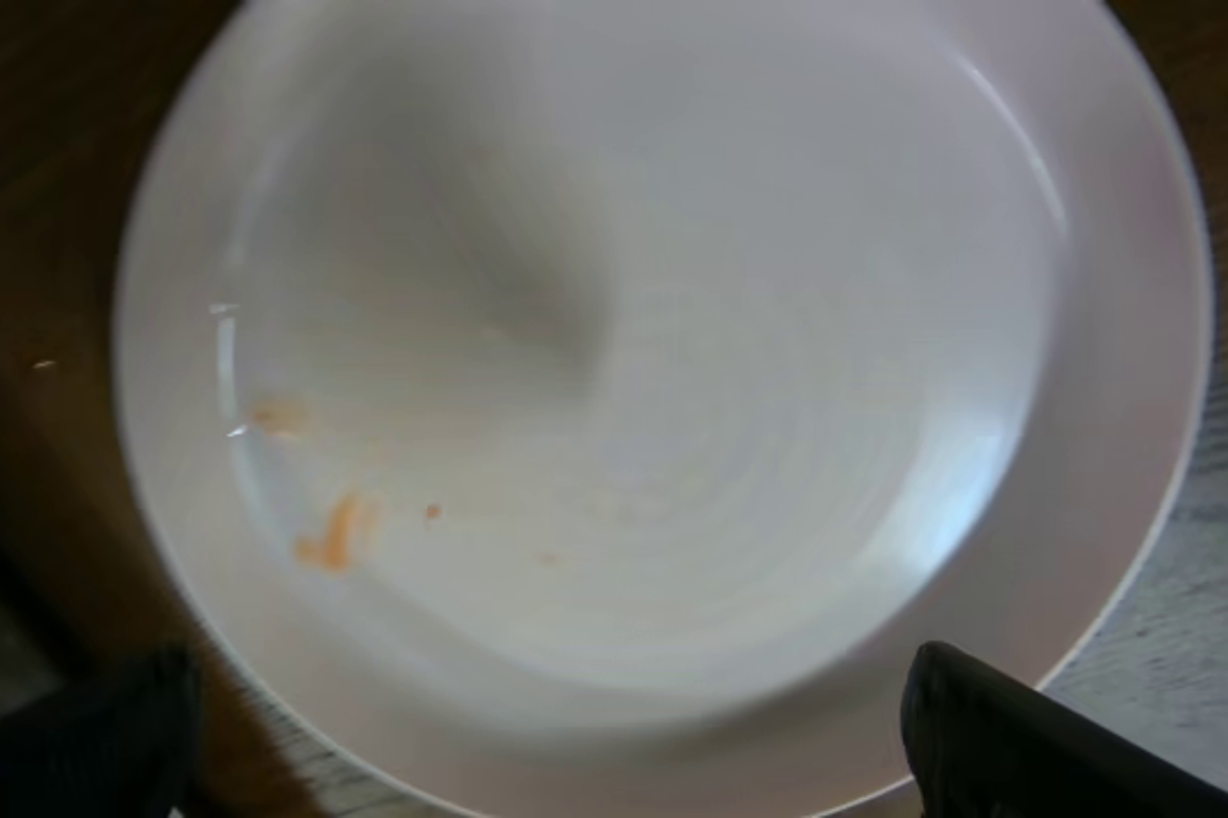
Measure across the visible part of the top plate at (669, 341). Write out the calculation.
Real size ≈ 20.3 cm
Opposite edges: (119, 409), (1197, 409)
Apparent size = 1197 − 119 = 1078 px
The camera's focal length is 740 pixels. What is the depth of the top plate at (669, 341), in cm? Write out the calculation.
Distance from the camera = focal length × real size / apparent size = 740 × 20.3 / 1078 = 13.9 cm
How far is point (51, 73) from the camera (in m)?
0.14
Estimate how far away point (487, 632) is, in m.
0.18
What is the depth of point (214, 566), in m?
0.16
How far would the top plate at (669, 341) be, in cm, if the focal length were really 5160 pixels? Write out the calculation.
Distance from the camera = focal length × real size / apparent size = 5160 × 20.3 / 1078 = 97.2 cm
